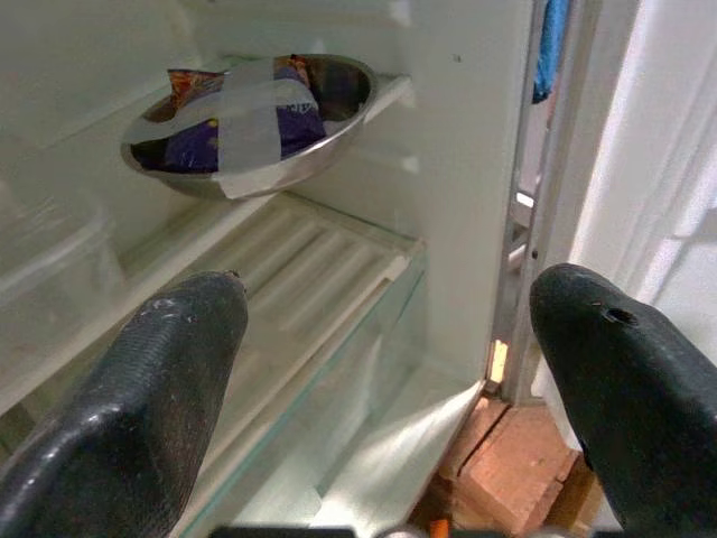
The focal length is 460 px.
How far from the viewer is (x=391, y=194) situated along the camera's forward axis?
448 millimetres

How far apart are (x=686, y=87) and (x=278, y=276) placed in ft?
1.10

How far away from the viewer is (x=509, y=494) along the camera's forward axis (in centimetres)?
55.9

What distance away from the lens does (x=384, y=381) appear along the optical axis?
0.60m

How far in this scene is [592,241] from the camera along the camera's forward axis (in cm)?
35.8

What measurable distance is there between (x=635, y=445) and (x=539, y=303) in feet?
0.12

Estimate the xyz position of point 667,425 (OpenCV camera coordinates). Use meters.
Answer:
(0.042, 0.021, 0.062)

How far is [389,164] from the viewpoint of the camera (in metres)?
0.42

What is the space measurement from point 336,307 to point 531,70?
0.24 m

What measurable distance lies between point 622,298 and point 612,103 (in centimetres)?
25.6

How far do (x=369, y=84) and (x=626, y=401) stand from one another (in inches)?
11.63

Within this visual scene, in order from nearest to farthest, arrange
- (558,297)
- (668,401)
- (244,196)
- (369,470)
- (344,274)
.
(668,401) < (558,297) < (244,196) < (344,274) < (369,470)

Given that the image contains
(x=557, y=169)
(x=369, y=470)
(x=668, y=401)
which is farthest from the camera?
(x=369, y=470)

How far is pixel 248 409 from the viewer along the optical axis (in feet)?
1.15

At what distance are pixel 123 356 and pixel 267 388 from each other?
31.3 centimetres

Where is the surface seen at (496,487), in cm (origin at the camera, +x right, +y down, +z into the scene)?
(16.7, 27.2, 56.7)

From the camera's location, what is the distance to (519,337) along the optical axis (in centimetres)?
50.2

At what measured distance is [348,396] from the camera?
1.702ft

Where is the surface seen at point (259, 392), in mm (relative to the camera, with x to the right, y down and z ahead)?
(-81, 98, 359)

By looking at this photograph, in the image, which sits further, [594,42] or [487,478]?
[487,478]

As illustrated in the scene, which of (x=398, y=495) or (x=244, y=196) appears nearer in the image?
(x=244, y=196)

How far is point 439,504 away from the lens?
2.266 ft

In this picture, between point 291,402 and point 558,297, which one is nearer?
point 558,297
